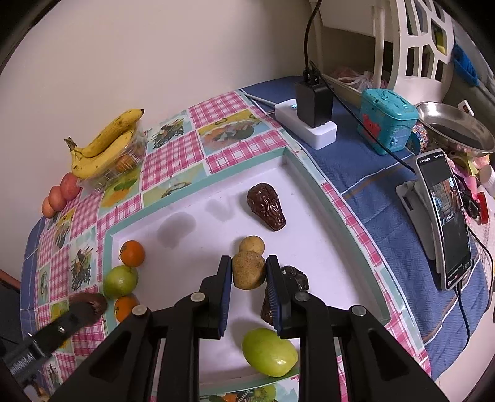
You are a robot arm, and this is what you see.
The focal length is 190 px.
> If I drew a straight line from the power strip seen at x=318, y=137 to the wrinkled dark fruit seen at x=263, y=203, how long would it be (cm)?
14.1
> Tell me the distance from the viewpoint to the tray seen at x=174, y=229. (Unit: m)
0.241
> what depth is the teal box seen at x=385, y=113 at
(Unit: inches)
7.1
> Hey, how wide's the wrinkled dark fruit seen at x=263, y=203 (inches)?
1.1
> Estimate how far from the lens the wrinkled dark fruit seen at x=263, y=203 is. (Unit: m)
0.200
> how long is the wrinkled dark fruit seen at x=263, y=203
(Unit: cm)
5.4
